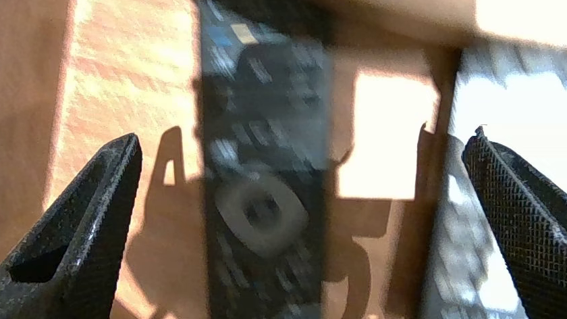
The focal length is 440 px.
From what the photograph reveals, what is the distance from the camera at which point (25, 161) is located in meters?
0.172

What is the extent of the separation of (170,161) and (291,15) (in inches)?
3.01

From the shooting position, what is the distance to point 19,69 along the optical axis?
0.497 feet

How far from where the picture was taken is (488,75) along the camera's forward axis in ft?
0.485

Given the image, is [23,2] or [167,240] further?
[167,240]

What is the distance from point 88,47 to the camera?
17.5 centimetres

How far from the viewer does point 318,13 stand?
152 mm

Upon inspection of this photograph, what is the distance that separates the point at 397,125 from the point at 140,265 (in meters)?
0.123

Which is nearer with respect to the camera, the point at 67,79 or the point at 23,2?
the point at 23,2

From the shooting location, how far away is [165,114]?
6.95 inches

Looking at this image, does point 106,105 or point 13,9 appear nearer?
point 13,9

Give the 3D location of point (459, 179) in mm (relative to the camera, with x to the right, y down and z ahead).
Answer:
(60, 7, 153)

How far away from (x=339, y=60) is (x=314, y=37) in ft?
0.053

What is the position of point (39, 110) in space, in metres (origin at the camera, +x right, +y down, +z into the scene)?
(-0.099, -0.020, 0.169)

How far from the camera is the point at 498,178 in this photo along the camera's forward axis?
3.88 inches

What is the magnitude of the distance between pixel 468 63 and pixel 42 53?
0.508 feet

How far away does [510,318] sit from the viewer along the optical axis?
157 millimetres
